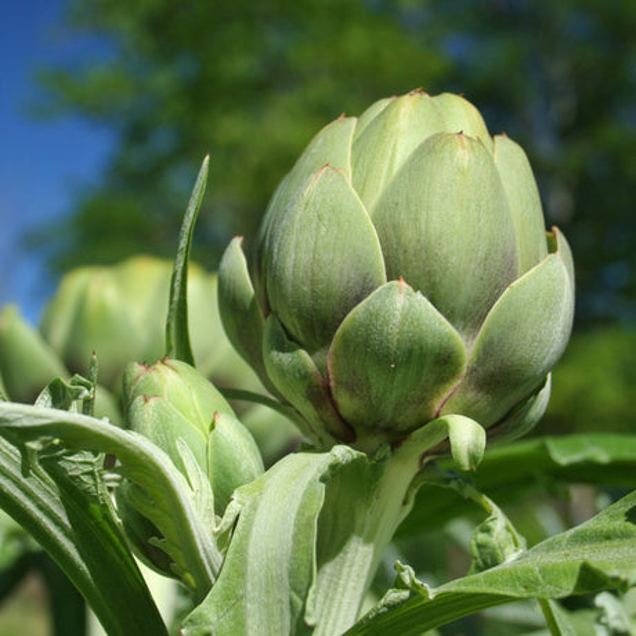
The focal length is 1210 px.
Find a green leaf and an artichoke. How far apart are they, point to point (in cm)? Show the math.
Green leaf: pixel (180, 278), depth ≈ 36.0 cm
Artichoke: pixel (404, 279), depth ≈ 33.3 cm
Offset across the image ≈ 6.5 cm
Depth offset = 36.0 - 33.3 = 2.7 cm
Total distance = √(offset across the image² + depth offset²) = √(6.5² + 2.7²) = 7.0 cm
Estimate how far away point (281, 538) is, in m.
0.307
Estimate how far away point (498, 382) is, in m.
0.338
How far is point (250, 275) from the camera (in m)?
0.377
